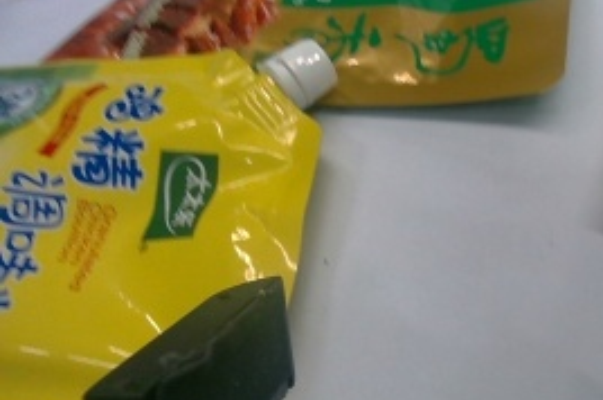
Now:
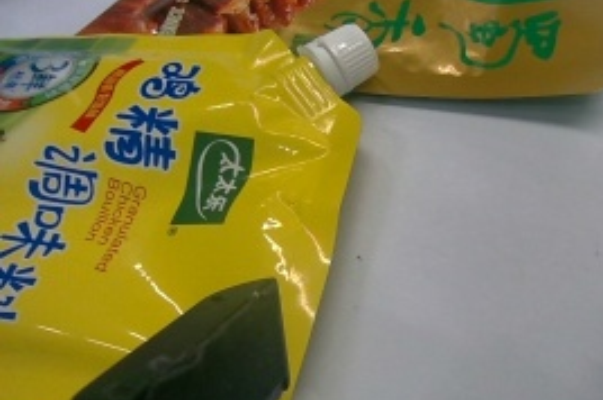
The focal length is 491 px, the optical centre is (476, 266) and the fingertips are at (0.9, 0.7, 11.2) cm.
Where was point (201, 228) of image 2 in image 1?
[171, 243]
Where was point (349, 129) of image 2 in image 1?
[310, 140]
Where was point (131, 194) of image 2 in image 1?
[101, 214]
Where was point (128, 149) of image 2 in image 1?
[95, 171]
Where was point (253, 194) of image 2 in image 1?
[220, 207]
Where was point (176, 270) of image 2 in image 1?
[149, 285]
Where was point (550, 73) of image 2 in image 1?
[500, 76]
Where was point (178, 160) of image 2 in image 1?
[146, 179]
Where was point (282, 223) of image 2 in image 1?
[250, 233]
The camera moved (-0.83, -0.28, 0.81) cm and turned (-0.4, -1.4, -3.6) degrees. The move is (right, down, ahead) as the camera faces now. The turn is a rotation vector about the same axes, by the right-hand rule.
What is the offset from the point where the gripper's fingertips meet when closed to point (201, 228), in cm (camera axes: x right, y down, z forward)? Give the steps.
In image 1: (171, 243)
Lens distortion: small
With the camera's turn undone = (171, 243) rotated by (0.4, 1.4, 3.6) degrees = (189, 221)
Disparity in x = 189 - 201 = -12 px
Pixels from centre = 189 - 476 = -287 px
Depth = (focal length * move right - pixels from centre * move ahead) / disparity = (491 * (-0.83) - (-287) * 0.81) / (-12) = (-407.53 - (-232.47)) / (-12) = -175.06 / (-12) = 14.6 cm
Right of the camera = (x - centre x) * depth / focal length = (201 - 476) * 14.6 / 491 = -8.2 cm
Down from the camera = (y - centre y) * depth / focal length = (228 - 266) * 14.6 / 491 = -1.1 cm
From the fingertips = (right, down, depth) - fingertips = (-8.2, -1.1, 14.6) - (0.9, 0.7, 11.2) = (-9.1, -1.8, 3.4) cm
Between the fingers? no
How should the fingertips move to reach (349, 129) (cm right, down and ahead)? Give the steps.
In image 1: (310, 140)
Lens distortion: small
With the camera's turn undone = (310, 140) rotated by (0.4, 1.4, 3.6) degrees = (331, 128)
Disparity in x = 331 - 349 = -18 px
Pixels from centre = 331 - 476 = -145 px
Depth = (focal length * move right - pixels from centre * move ahead) / disparity = (491 * (-0.83) - (-145) * 0.81) / (-18) = (-407.53 - (-117.45)) / (-18) = -290.08 / (-18) = 16.1 cm
Right of the camera = (x - centre x) * depth / focal length = (349 - 476) * 16.1 / 491 = -4.2 cm
Down from the camera = (y - centre y) * depth / focal length = (129 - 266) * 16.1 / 491 = -4.5 cm
From the fingertips = (right, down, depth) - fingertips = (-4.2, -4.5, 16.1) - (0.9, 0.7, 11.2) = (-5.1, -5.2, 4.9) cm
Between the fingers? no
